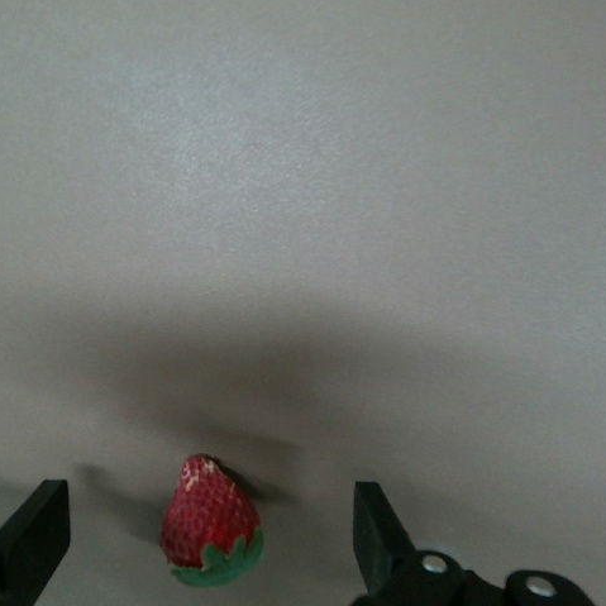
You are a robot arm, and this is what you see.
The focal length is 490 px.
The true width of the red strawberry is 3.0cm.
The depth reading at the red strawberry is 14.4cm.
